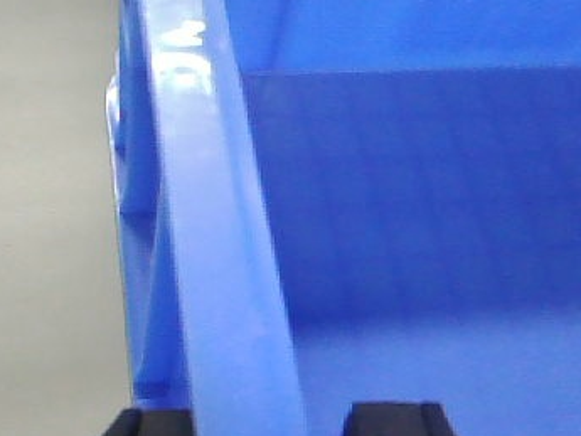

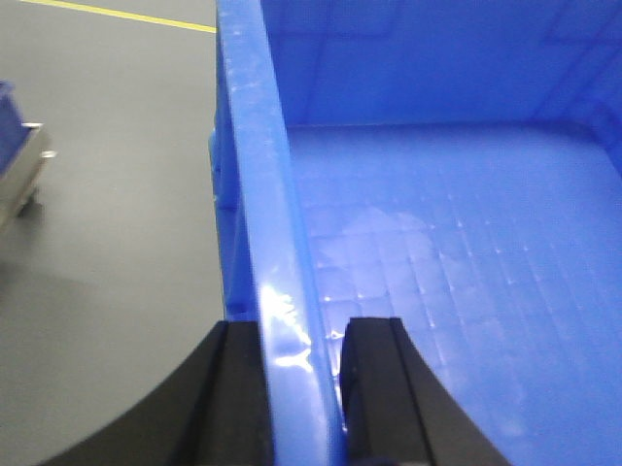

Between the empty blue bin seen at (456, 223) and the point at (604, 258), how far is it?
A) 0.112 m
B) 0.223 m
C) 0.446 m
A
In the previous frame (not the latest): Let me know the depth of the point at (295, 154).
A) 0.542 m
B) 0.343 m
B
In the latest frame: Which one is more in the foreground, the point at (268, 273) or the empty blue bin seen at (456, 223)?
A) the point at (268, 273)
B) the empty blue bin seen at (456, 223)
A
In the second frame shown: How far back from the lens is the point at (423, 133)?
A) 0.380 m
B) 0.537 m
A
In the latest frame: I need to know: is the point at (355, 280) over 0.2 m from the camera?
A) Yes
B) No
A
